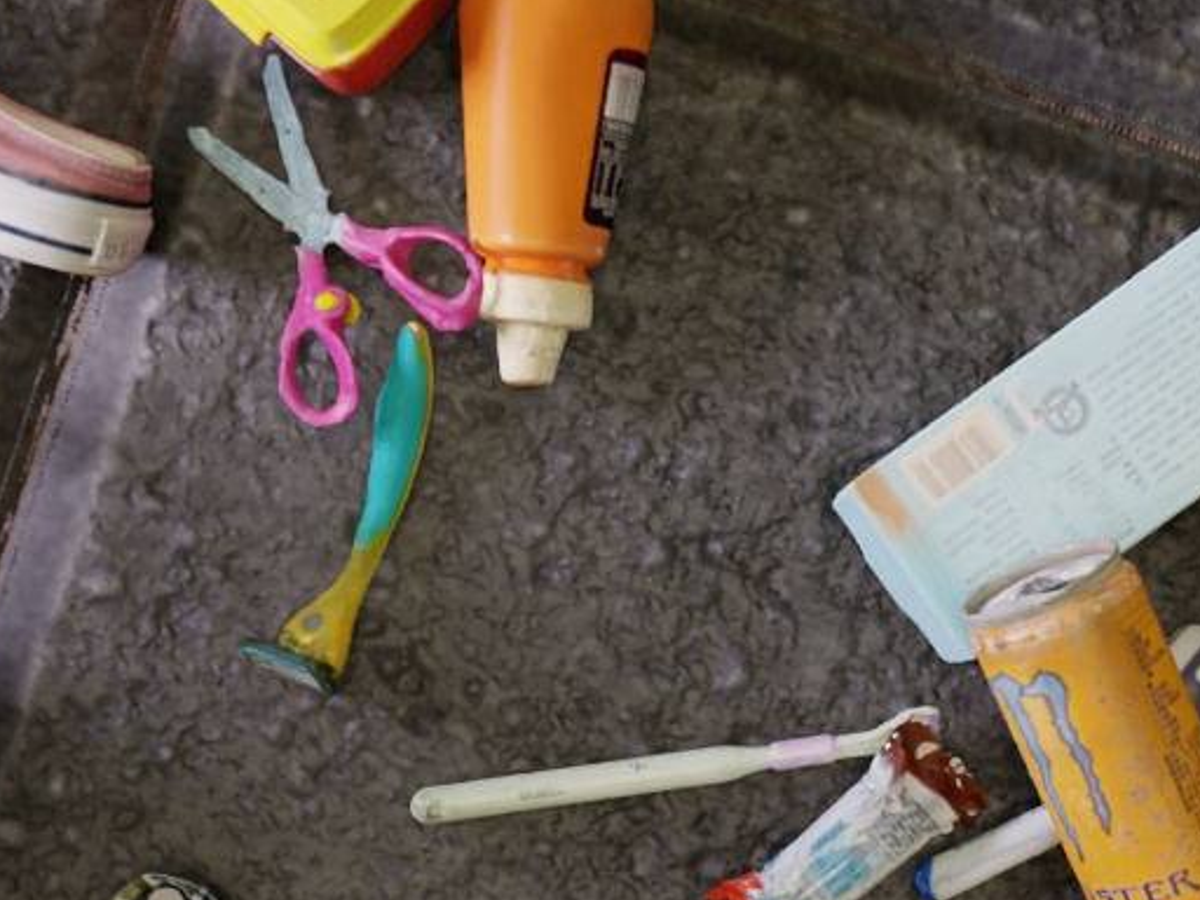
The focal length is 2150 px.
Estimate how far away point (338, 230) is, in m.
0.732
